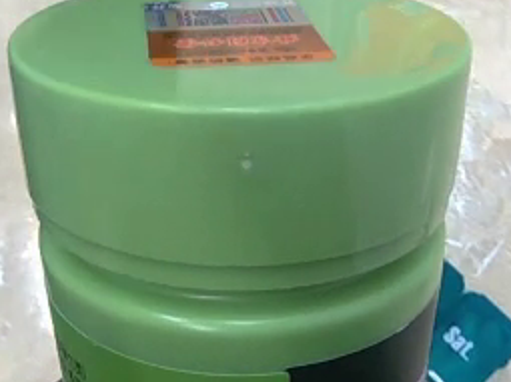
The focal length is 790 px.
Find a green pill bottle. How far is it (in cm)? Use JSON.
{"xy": [243, 139], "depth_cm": 6.6}
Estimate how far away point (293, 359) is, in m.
0.080
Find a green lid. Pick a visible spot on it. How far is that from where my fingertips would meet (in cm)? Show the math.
Where the fingertips would meet: pixel (249, 381), depth ~ 14.9 cm
Green lid: pixel (181, 149), depth ~ 6.7 cm
Forward = object depth - fingertip depth = 6.7 - 14.9 = -8.2 cm
Right of the fingertips ~ -0.5 cm
Down from the fingertips ~ -2.9 cm
Straight-line distance = sqrt(forward**2 + right**2 + down**2) = sqrt((-8.2)**2 + (-0.5)**2 + (-2.9)**2) = 8.7 cm
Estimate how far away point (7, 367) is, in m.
0.326
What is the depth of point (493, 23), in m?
0.349
